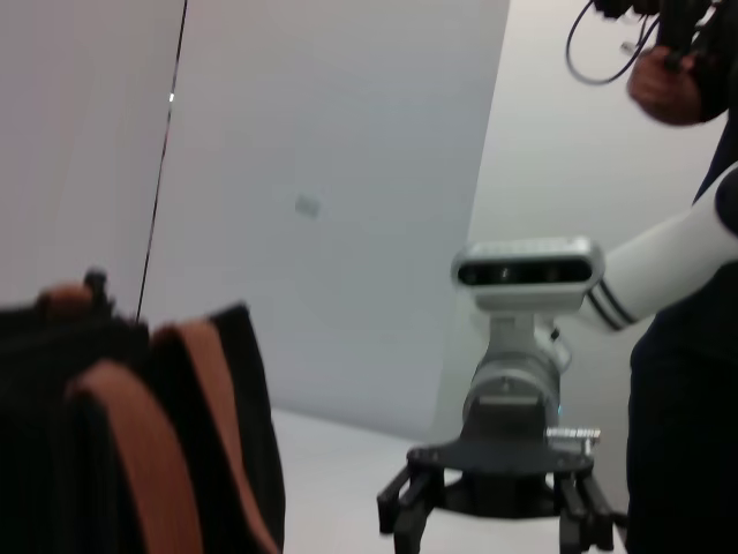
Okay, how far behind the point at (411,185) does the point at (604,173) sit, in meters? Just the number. 0.708
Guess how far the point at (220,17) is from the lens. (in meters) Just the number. 0.914
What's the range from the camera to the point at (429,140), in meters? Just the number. 0.897
